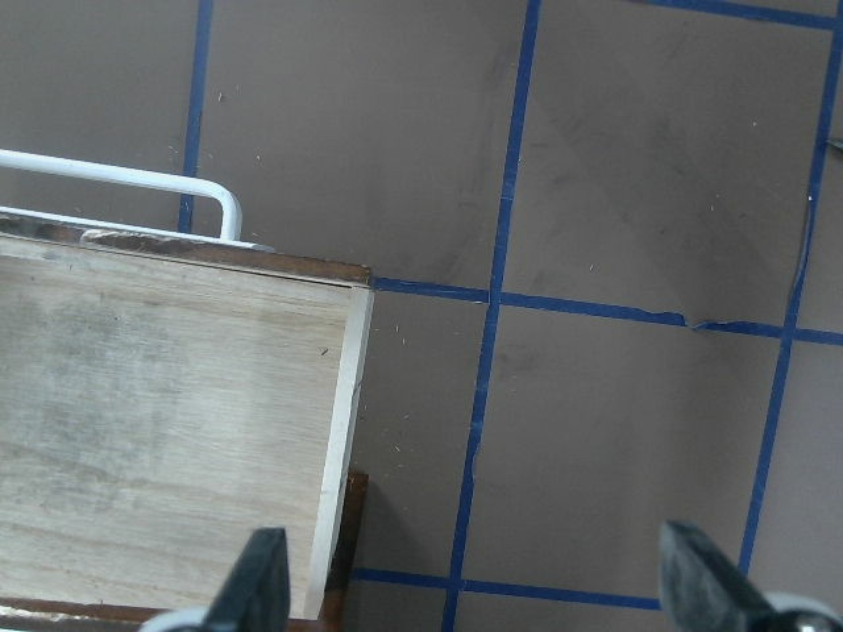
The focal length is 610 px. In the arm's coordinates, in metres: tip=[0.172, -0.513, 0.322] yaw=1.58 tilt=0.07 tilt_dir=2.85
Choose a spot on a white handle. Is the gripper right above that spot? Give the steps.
White handle: pixel (83, 170)
Where the gripper would land: (431, 372)
Error right in the image ~ -0.190 m
Error up in the image ~ 0.134 m
Image right, in the arm's axes = (cos(yaw), sin(yaw)) = (cos(1.58), sin(1.58)) = (-0.009, 1.000)
Image up, in the arm's axes = (-sin(yaw), cos(yaw)) = (-1.000, -0.009)
Move = error right * image right + error up * image up = -0.190 * (-0.009, 1.000) + 0.134 * (-1.000, -0.009) = (-0.132, -0.191) m
Goal = tip + move = (0.172, -0.513) + (-0.132, -0.191) = (0.040, -0.704) m
Length of the move = sqrt((-0.132)**2 + (-0.191)**2) = 0.232 m
Lined up (within 0.02 m)? 0.232 >= 0.02, so no
